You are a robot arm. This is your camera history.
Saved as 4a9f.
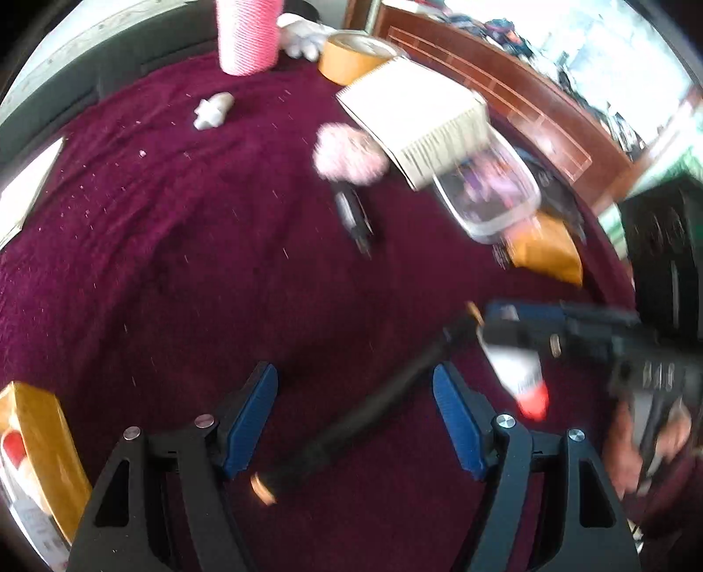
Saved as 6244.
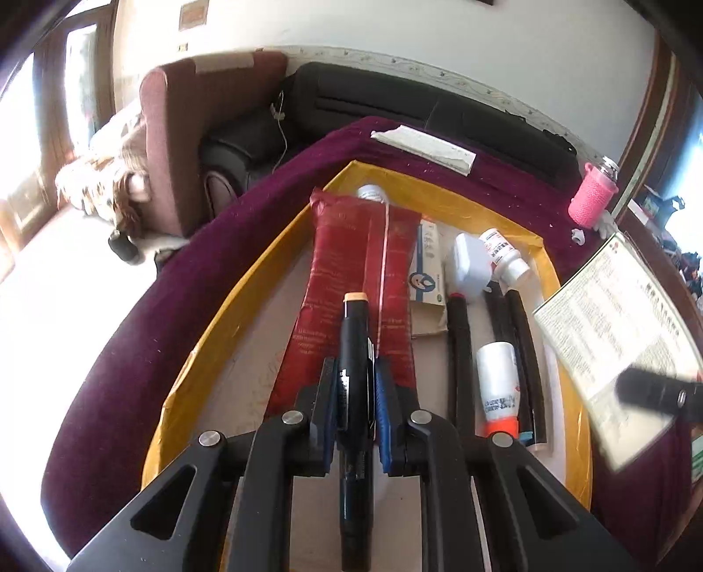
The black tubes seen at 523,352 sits 17 centimeters from the camera.
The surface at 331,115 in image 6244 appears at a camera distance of 117 centimeters.
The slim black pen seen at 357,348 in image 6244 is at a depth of 12 centimeters.
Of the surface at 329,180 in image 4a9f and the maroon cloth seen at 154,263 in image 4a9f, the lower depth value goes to the maroon cloth seen at 154,263 in image 4a9f.
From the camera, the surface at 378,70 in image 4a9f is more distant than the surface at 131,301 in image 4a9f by 4 centimeters.
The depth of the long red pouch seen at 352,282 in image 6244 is 15 centimeters.
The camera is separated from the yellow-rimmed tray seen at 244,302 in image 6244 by 13 centimeters.
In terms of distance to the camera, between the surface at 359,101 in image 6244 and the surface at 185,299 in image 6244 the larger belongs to the surface at 359,101 in image 6244.
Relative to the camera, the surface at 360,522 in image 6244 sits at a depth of 8 centimeters.
